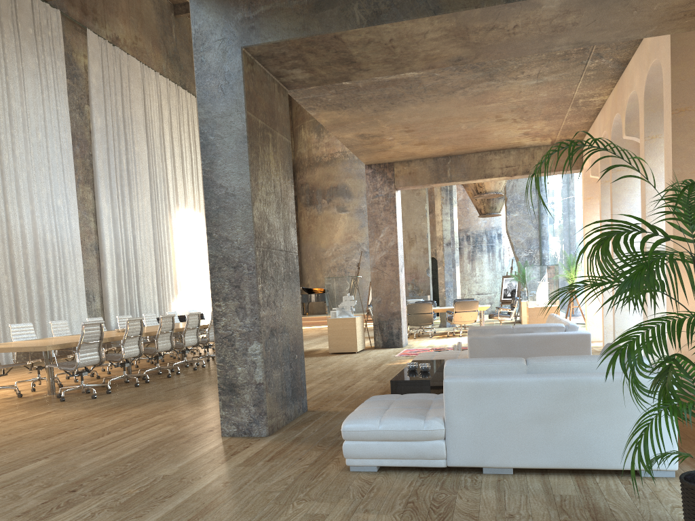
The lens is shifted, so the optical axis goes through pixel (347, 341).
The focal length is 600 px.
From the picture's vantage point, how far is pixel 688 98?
570 cm

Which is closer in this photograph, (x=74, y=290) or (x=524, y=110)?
(x=524, y=110)

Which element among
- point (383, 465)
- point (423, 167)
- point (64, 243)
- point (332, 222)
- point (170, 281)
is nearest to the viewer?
point (383, 465)

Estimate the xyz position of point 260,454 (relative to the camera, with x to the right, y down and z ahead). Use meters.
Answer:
(-0.67, 0.87, 4.60)

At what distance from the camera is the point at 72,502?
3.70 metres

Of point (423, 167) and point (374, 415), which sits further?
point (423, 167)

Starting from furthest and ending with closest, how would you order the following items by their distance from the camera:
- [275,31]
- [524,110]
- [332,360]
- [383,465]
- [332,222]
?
[332,222], [332,360], [524,110], [275,31], [383,465]

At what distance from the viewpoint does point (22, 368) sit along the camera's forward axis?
1270 cm

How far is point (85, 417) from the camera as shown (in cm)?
657

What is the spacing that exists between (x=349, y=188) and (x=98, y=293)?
13.2 metres

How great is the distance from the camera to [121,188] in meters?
17.3

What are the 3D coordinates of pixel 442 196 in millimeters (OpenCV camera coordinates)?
(2886, -4382, 18050)

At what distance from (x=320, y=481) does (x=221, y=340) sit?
187 centimetres

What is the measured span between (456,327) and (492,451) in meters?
12.5

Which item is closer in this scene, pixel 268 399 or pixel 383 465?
pixel 383 465

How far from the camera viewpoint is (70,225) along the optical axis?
1509 centimetres

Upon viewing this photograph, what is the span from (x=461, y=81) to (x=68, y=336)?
284 inches

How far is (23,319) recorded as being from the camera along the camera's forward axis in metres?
13.5

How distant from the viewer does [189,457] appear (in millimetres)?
4616

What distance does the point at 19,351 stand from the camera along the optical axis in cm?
752

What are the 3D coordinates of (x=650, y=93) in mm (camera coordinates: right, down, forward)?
(3412, -2784, 6716)

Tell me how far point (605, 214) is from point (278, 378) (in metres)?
6.86

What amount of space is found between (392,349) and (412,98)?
534 cm
